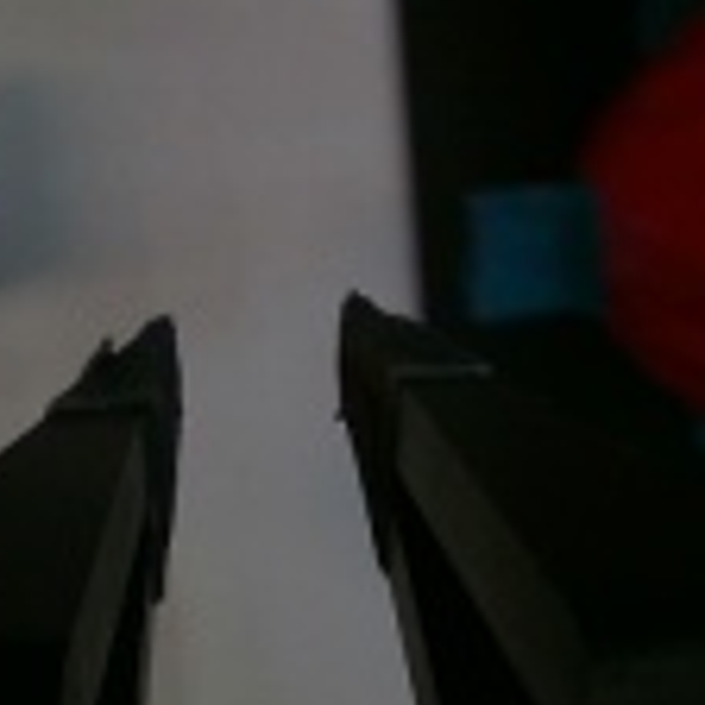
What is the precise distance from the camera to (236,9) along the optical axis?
233 millimetres

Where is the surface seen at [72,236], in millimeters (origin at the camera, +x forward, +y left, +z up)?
(227, 67, 21)

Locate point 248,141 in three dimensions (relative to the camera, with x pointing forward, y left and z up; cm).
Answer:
(23.5, 2.5, 3.8)

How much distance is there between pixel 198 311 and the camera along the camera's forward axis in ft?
0.768

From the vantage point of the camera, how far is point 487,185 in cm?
24.7

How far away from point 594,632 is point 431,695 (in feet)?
0.139

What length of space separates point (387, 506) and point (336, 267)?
0.118 m

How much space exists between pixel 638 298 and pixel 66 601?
0.174m

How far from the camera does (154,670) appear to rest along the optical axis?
0.235 meters

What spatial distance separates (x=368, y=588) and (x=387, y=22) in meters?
0.103

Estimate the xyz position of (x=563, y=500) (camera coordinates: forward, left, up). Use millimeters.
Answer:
(92, -18, -10)

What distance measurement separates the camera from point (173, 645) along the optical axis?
23.6 centimetres

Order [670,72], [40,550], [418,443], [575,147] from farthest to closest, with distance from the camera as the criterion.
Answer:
[575,147]
[670,72]
[418,443]
[40,550]

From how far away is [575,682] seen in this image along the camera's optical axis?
0.077 meters

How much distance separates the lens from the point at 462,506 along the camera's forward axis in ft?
0.320

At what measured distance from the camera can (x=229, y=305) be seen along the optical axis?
235 millimetres

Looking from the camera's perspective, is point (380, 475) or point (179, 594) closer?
point (380, 475)

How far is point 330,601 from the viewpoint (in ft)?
0.799

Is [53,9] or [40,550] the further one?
[53,9]

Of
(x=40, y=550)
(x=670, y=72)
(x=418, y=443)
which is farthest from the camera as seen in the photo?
(x=670, y=72)

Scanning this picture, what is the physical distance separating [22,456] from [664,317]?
154 millimetres

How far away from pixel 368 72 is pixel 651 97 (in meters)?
0.064

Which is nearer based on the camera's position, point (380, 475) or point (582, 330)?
point (380, 475)
